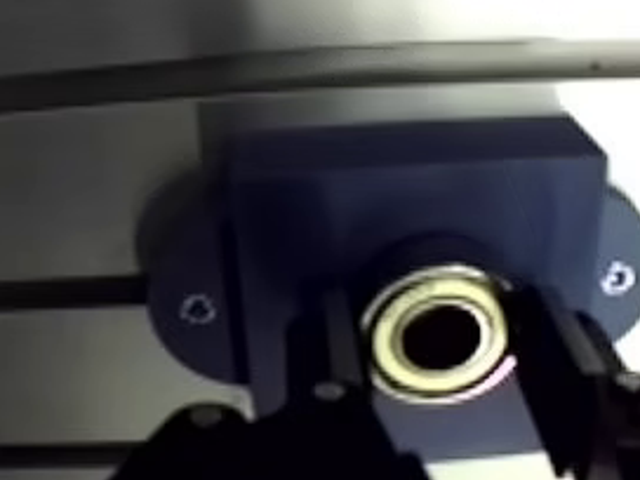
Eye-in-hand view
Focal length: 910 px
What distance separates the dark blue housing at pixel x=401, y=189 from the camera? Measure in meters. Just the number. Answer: 0.174
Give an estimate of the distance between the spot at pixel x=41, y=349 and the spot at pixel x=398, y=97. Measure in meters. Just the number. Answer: 0.106
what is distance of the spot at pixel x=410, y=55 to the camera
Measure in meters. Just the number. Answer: 0.191
